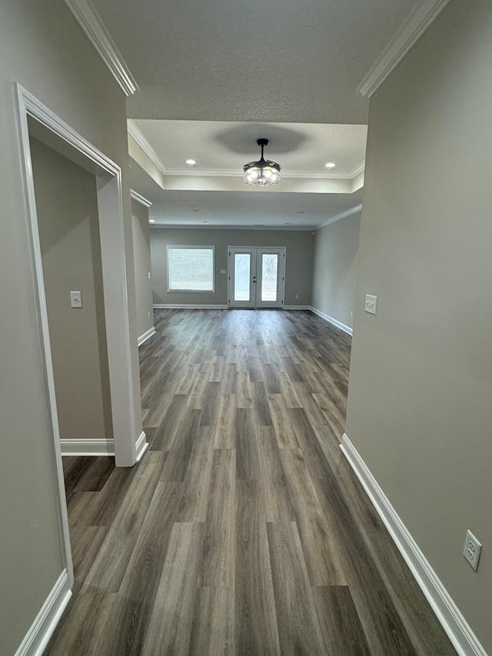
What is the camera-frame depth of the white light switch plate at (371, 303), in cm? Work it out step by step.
Edges: (371, 294), (370, 314)
Actual span across the line of sight ≈ 13.0 cm
Span in the image = √((371 − 370)² + (314 − 294)²) = 20 px
Focal length ≈ 310 px
Depth = focal length × actual span ÷ span in the image = 310 × 13.0 ÷ 20 = 201.5 cm
